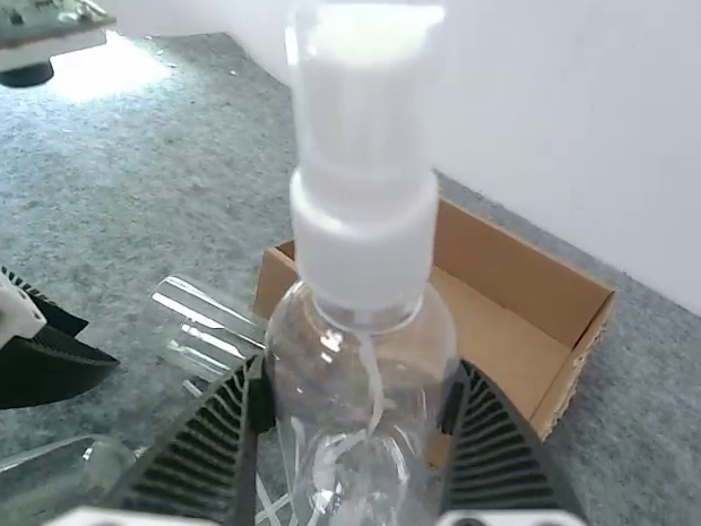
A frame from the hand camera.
Input: What distance separates the cardboard box seen at (522, 321) from the camera?
Output: 0.352 meters or so.
Input: Given 0.96 meters, is the spot at (605, 41) nearer the camera than that? Reply YES or NO.
Output: YES
Input: Looking at this photo, is the spot at (563, 157) farther from the camera than the spot at (654, 60)? Reply YES or NO.
Output: YES
Input: Taking depth into account, what's the distance between the spot at (31, 431) and the cardboard box seen at (522, 321)?
Output: It comes to 0.289 meters.
